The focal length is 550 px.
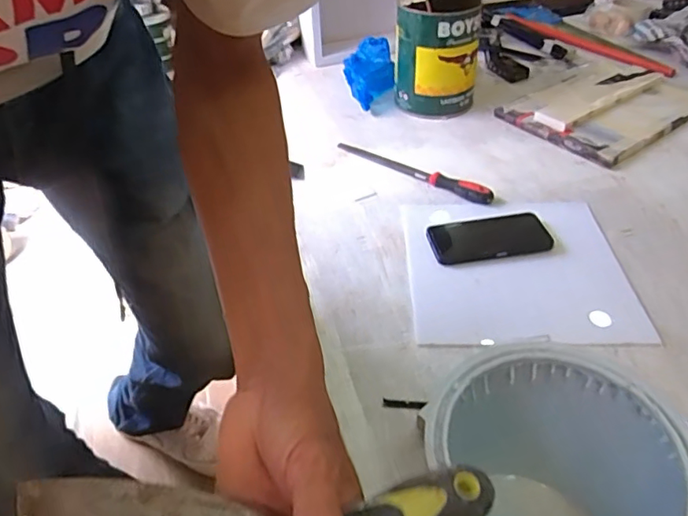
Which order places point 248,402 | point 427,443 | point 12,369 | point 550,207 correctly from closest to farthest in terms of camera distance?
point 248,402 < point 427,443 < point 12,369 < point 550,207

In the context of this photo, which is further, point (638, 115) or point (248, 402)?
point (638, 115)

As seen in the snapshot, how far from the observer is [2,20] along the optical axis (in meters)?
0.276

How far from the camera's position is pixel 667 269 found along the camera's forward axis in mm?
758

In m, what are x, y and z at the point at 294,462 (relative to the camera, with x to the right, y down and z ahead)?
(-0.023, 0.093, 0.256)

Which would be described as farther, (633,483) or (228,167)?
(633,483)

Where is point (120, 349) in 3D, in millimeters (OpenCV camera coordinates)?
(-377, 152, 928)

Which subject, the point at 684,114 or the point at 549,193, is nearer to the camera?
the point at 549,193

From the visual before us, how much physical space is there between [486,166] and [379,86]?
33.6 cm

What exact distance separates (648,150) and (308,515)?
0.975 m

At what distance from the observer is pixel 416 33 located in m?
1.027

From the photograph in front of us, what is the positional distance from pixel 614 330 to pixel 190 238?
0.503 metres

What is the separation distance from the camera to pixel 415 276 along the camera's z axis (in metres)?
0.758

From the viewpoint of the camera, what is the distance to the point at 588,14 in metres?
1.440

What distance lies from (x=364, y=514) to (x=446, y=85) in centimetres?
93.4

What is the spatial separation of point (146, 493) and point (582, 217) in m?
0.764

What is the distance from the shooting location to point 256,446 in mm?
290

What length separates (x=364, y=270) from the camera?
0.766m

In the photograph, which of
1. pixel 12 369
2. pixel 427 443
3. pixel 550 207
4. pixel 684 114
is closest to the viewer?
pixel 427 443

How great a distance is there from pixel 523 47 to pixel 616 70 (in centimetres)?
25.1

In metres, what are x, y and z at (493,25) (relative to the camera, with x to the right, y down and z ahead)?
(0.396, -0.618, 1.433)

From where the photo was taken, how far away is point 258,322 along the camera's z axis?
0.324 meters

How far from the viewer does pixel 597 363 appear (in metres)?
0.385
